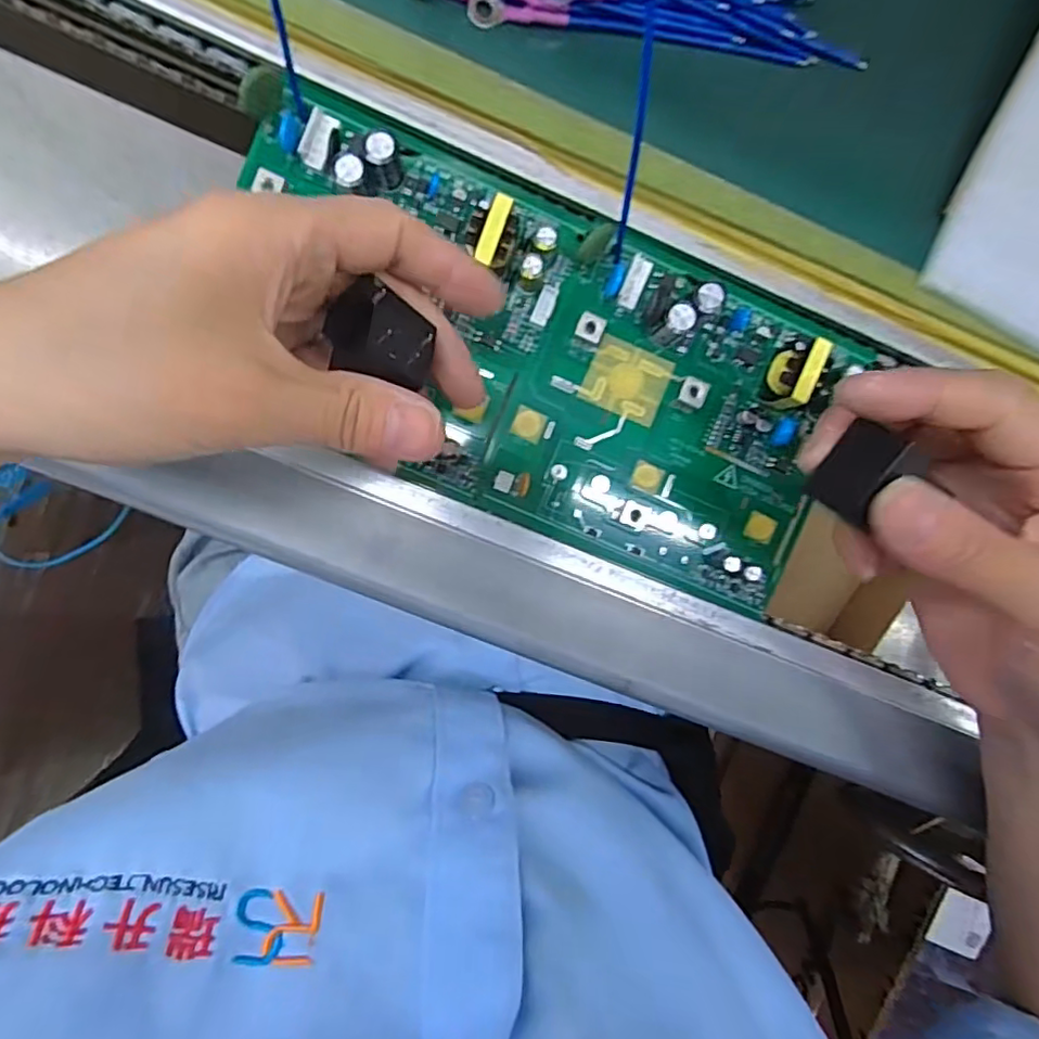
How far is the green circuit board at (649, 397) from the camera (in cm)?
25.4
